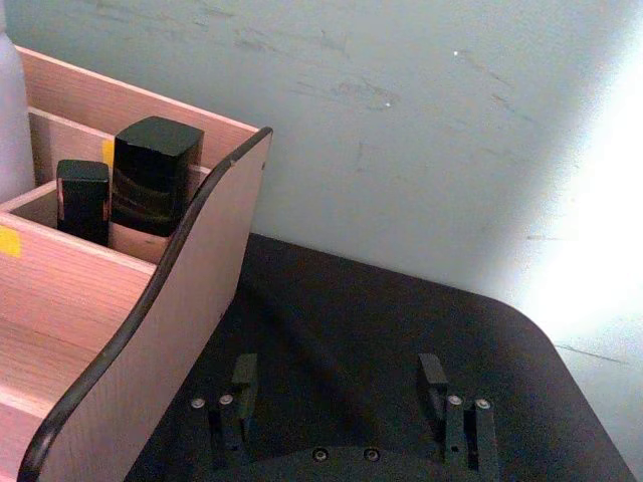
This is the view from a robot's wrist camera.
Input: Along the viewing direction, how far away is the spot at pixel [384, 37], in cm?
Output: Roughly 30.3cm from the viewpoint.
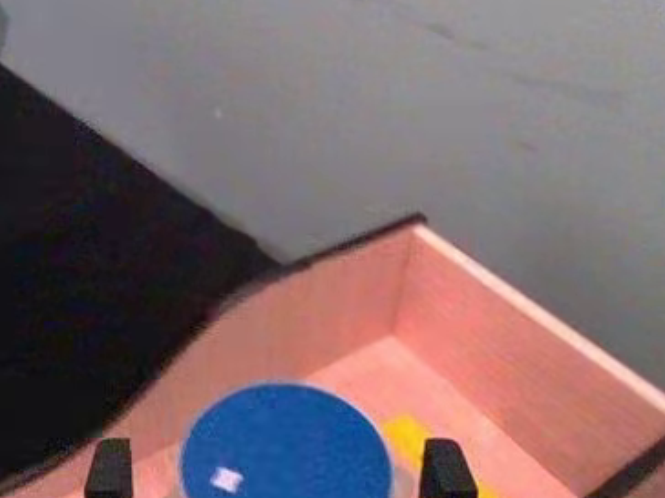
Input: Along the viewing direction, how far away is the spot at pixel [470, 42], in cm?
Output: Roughly 30.6cm from the viewpoint.
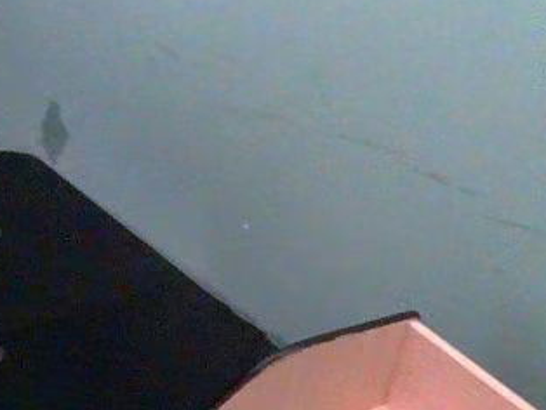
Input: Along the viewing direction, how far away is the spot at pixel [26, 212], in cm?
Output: Roughly 68.2cm from the viewpoint.
